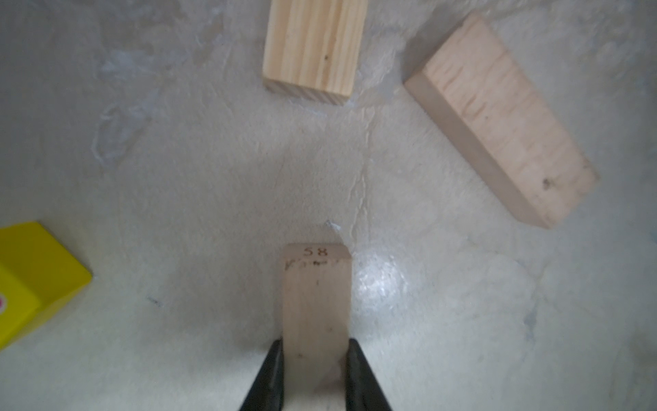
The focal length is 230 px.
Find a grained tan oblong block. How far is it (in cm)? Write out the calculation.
Position in the image: (312, 47)
Opposite edges: (265, 39), (359, 53)
Size in the image = √((359 − 265)² + (53 − 39)²) = 95 px
Physical size ≈ 2.9 cm
Distance from the camera = focal length × physical size ÷ size in the image = 230 × 2.9 ÷ 95 = 7.0 cm
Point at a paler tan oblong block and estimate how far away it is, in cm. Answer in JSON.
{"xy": [504, 121], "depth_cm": 8.0}
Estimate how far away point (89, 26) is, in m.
0.08
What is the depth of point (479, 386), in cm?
11.1
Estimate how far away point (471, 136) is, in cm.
8.2
